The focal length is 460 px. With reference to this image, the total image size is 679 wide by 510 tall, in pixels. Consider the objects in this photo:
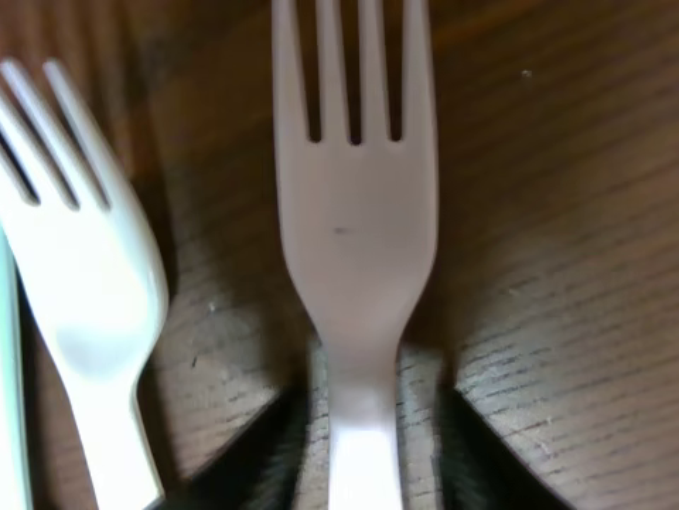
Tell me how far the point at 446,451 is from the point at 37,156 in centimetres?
8.8

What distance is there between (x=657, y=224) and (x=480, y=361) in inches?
1.58

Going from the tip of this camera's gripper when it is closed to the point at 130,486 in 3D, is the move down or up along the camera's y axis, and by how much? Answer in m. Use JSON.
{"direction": "down", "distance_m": 0.018}

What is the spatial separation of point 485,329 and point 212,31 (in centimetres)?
6.9

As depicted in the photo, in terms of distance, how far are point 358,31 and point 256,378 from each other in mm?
67

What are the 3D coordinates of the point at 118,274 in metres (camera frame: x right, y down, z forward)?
(-0.039, 0.003, 0.084)

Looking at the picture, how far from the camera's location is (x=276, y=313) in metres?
0.088

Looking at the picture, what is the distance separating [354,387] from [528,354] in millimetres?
35

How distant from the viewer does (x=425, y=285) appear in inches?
3.28

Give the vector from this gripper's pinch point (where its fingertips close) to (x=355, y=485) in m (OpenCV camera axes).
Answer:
(-0.002, 0.017, 0.008)

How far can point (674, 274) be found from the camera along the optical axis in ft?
0.256

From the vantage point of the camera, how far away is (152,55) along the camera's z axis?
7.2cm

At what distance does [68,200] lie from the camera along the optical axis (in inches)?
3.15

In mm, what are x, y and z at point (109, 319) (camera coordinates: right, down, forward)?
(-43, 12, 88)

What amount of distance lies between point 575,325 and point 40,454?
0.393ft

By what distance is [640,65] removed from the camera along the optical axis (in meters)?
0.066

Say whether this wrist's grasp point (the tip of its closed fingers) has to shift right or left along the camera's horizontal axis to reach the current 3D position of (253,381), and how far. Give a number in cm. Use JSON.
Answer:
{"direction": "left", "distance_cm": 2.3}

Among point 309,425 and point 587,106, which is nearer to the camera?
point 587,106

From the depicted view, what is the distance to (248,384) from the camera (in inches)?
3.77

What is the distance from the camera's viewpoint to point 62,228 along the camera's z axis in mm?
81

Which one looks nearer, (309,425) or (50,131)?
(50,131)

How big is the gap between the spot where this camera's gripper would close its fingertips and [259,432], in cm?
2.7

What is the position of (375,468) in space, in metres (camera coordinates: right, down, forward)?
(0.008, 0.047, 0.100)

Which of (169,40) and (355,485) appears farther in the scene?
(355,485)

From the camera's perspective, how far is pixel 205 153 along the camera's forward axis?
7.7 centimetres
